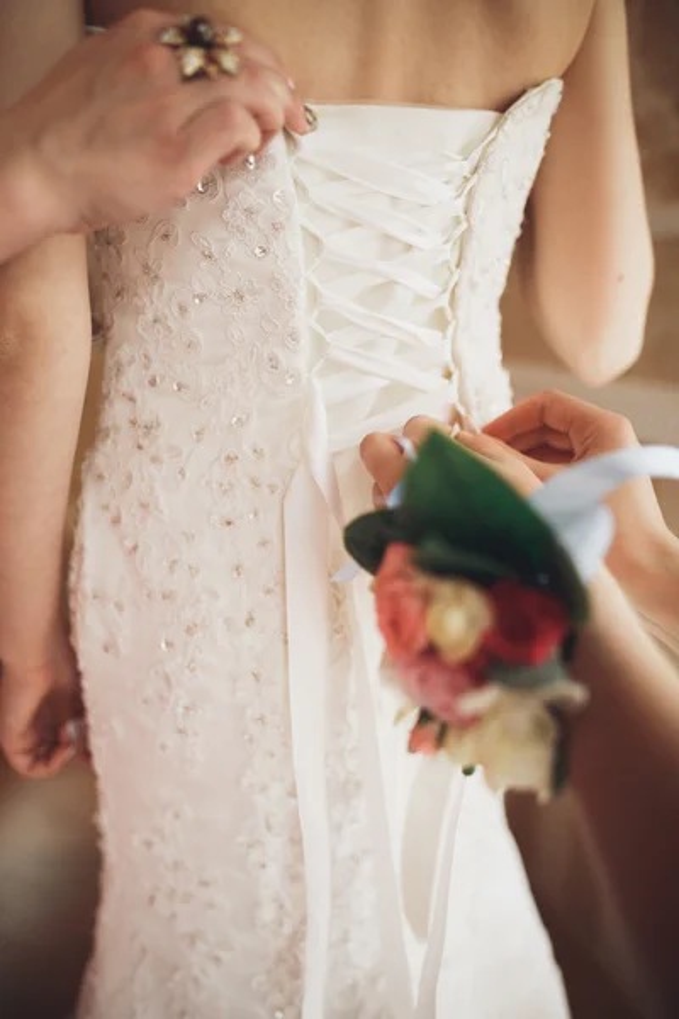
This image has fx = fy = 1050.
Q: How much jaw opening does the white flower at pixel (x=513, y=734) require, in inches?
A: 2.4 in
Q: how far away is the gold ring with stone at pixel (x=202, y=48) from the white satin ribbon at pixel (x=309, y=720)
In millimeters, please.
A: 417 mm
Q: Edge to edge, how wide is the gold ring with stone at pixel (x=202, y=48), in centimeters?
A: 3.4 cm
